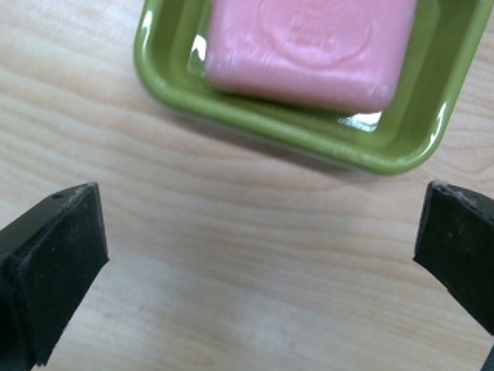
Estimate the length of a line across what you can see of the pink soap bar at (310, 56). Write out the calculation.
Actual span ≈ 7.5 cm
Opposite edges: (206, 56), (403, 56)
Span in pixels = 403 - 206 = 197 px
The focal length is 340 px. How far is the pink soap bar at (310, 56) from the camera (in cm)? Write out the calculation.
Distance from the camera = focal length * actual span / span in pixels = 340 * 7.5 / 197 = 12.9 cm
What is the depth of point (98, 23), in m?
0.158
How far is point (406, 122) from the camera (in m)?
0.150
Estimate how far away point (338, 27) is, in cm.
12.3
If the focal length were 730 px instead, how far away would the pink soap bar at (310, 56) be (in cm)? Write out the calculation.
Distance from the camera = focal length * actual span / span in pixels = 730 * 7.5 / 197 = 27.8 cm
